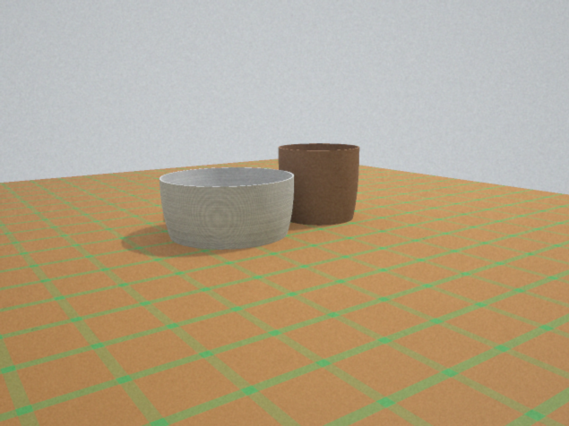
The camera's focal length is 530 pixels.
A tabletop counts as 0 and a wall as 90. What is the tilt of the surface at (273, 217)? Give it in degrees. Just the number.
83
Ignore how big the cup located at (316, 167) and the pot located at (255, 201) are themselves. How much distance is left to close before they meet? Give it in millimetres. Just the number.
8
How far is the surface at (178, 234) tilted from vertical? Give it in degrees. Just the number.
13
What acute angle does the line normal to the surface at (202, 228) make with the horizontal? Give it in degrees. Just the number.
9
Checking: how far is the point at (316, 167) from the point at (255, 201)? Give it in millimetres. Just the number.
109
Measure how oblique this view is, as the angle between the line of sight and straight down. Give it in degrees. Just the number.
78
